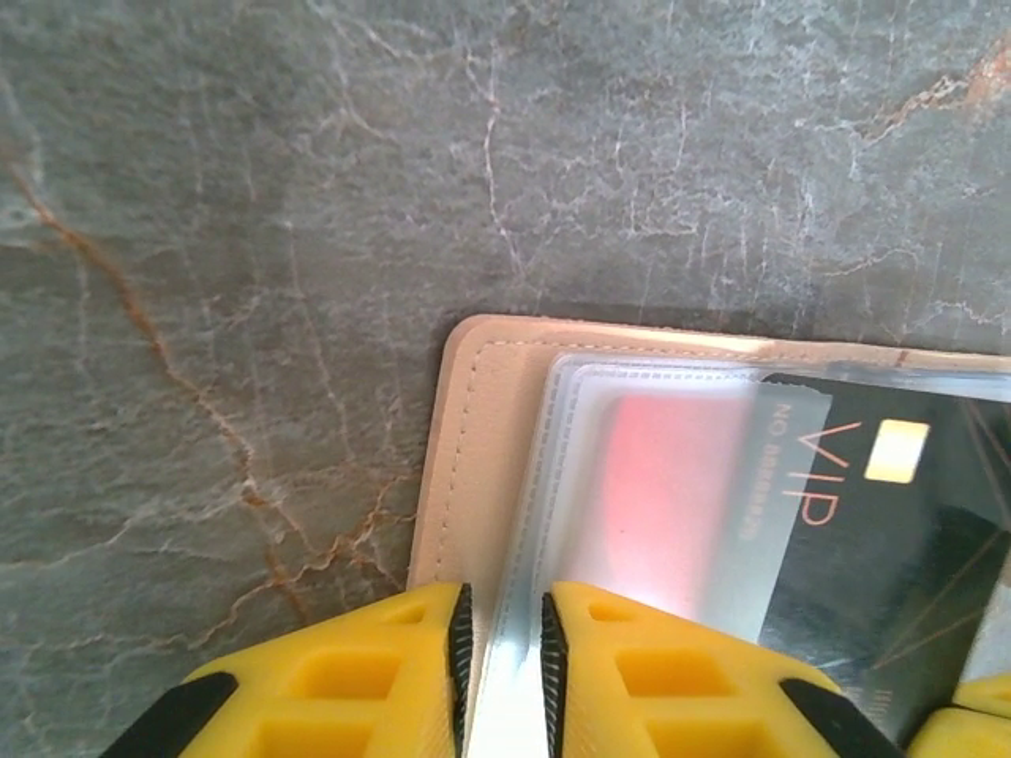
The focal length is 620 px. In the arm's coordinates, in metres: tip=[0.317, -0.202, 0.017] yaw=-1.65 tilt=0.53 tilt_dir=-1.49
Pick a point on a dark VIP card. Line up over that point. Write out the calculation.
Dark VIP card: at (901, 536)
Spot straight below the gripper: (503, 607)
Offset right in the picture ≈ 0.075 m
Offset up in the picture ≈ -0.004 m
Picture right, in the arm's axes = (cos(yaw), sin(yaw)) = (cos(-1.65), sin(-1.65)) = (-0.079, -0.997)
Picture up, in the arm's axes = (-sin(yaw), cos(yaw)) = (0.997, -0.079)
Move = offset right × picture right + offset up × picture up = 0.075 × (-0.079, -0.997) + (-0.004) × (0.997, -0.079) = (-0.010, -0.074) m
Target = tip + move = (0.317, -0.202) + (-0.010, -0.074) = (0.307, -0.276) m
Length of the move = √((-0.010)² + (-0.074)²) = 0.075 m
Lined up already (within 0.02 m)? 0.075 ≥ 0.02, so no
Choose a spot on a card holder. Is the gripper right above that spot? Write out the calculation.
Card holder: at (474, 427)
Spot straight below the gripper: (503, 607)
Offset right in the picture ≈ -0.002 m
Offset up in the picture ≈ 0.029 m
Picture right, in the arm's axes = (cos(yaw), sin(yaw)) = (cos(-1.65), sin(-1.65)) = (-0.079, -0.997)
Picture up, in the arm's axes = (-sin(yaw), cos(yaw)) = (0.997, -0.079)
Move = offset right × picture right + offset up × picture up = -0.002 × (-0.079, -0.997) + 0.029 × (0.997, -0.079) = (0.029, 0.000) m
Target = tip + move = (0.317, -0.202) + (0.029, 0.000) = (0.346, -0.202) m
Length of the move = √(0.029² + 0.000²) = 0.029 m
Lined up (within 0.02 m)? 0.029 ≥ 0.02, so no
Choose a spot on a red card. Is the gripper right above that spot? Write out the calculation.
Red card: at (664, 490)
Spot straight below the gripper: (503, 607)
Offset right in the picture ≈ 0.027 m
Offset up in the picture ≈ 0.013 m
Picture right, in the arm's axes = (cos(yaw), sin(yaw)) = (cos(-1.65), sin(-1.65)) = (-0.079, -0.997)
Picture up, in the arm's axes = (-sin(yaw), cos(yaw)) = (0.997, -0.079)
Move = offset right × picture right + offset up × picture up = 0.027 × (-0.079, -0.997) + 0.013 × (0.997, -0.079) = (0.011, -0.028) m
Target = tip + move = (0.317, -0.202) + (0.011, -0.028) = (0.328, -0.230) m
Length of the move = √(0.011² + (-0.028)²) = 0.030 m
Lined up (within 0.02 m)? 0.030 ≥ 0.02, so no
